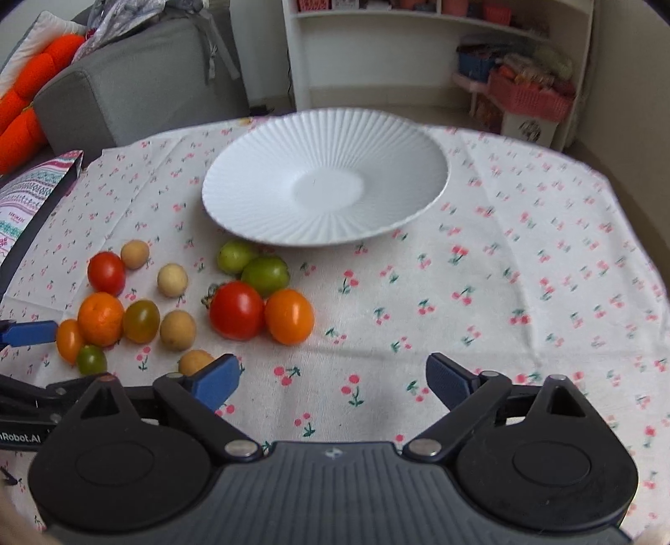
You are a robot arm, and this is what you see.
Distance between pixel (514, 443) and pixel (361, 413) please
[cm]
12.1 cm
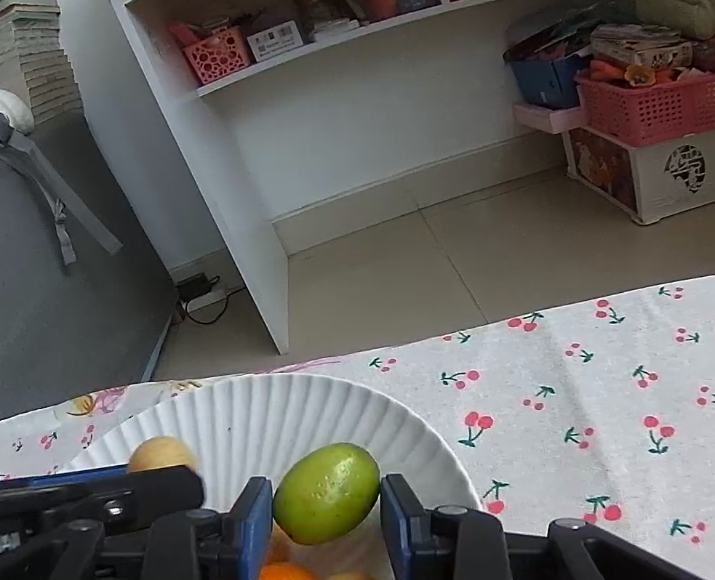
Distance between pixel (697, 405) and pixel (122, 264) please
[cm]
95.0 cm
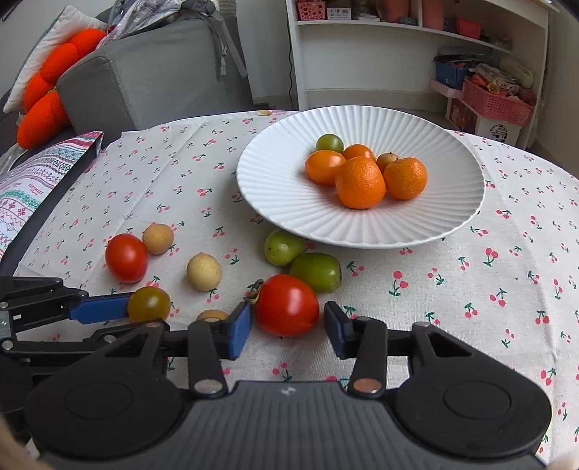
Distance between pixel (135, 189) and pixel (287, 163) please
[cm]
19.4 cm
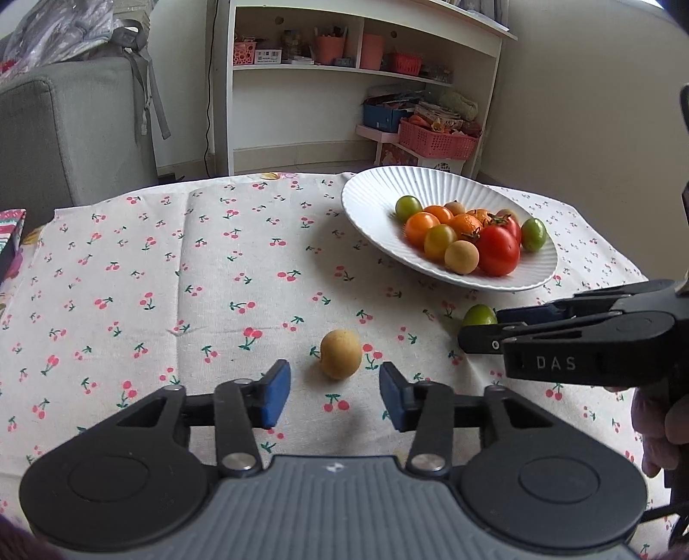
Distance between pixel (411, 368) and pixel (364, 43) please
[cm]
117.7 cm
